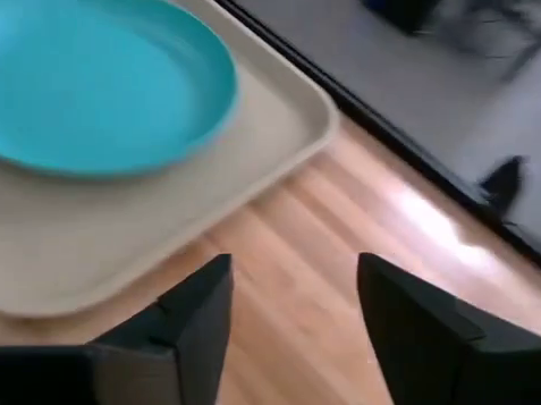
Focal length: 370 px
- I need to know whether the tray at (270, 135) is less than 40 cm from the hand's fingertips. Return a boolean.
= True
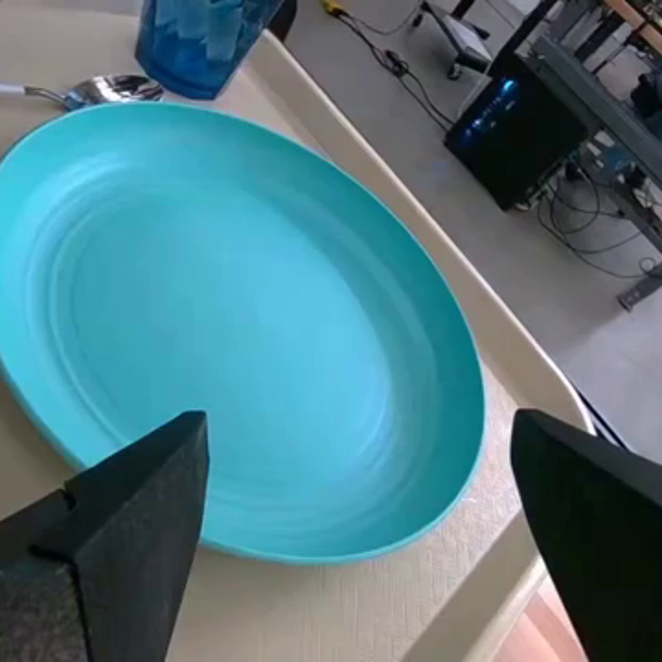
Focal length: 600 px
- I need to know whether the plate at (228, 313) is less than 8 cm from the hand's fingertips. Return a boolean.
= False
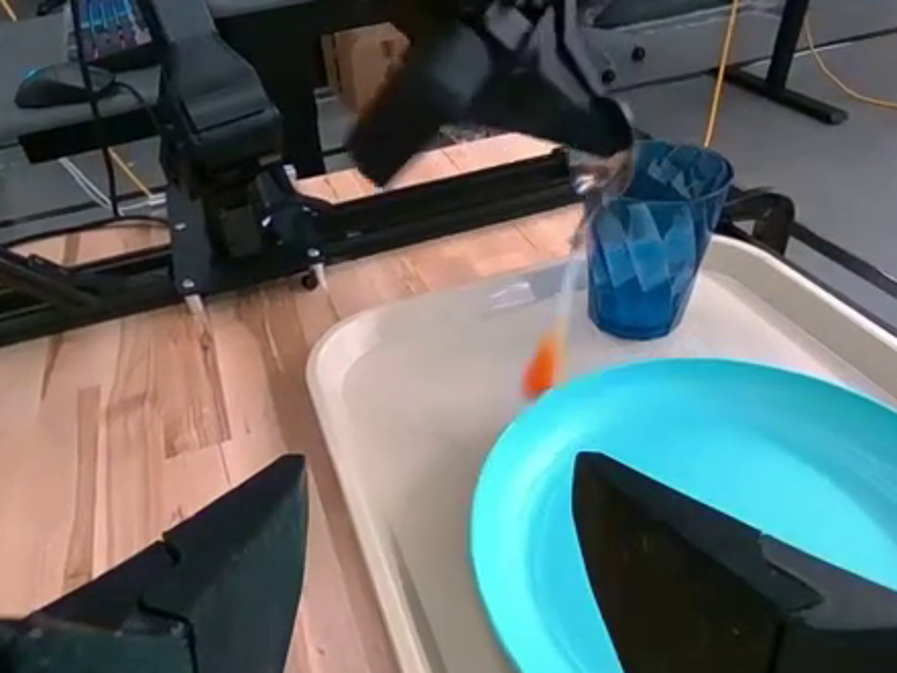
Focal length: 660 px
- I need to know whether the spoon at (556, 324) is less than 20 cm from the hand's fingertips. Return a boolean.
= False
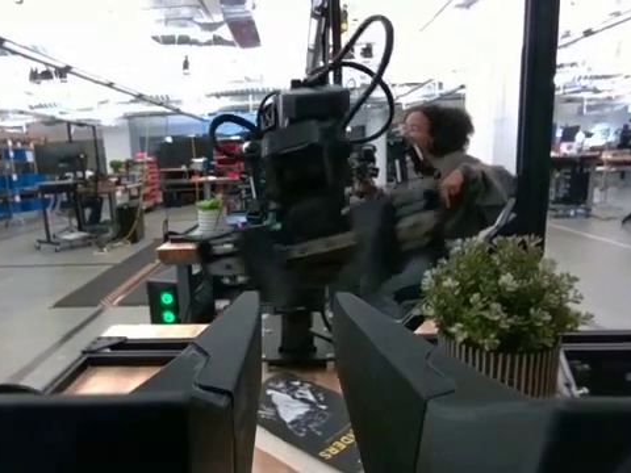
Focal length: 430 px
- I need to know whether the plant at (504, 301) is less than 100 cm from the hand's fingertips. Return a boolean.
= True
